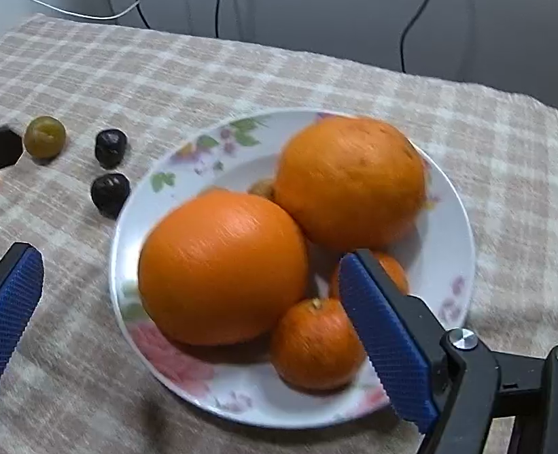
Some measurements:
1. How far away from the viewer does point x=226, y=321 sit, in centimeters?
Approximately 16 centimetres
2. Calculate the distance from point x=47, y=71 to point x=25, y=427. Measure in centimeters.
Approximately 34 centimetres
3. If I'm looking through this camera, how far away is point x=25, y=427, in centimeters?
Approximately 17 centimetres
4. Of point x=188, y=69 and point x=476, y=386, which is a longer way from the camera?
Point x=188, y=69
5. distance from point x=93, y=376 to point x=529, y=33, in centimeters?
Approximately 51 centimetres
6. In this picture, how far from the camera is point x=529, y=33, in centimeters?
Approximately 38 centimetres
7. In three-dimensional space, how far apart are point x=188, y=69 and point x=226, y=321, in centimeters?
Approximately 25 centimetres
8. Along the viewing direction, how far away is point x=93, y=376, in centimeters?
Approximately 19 centimetres
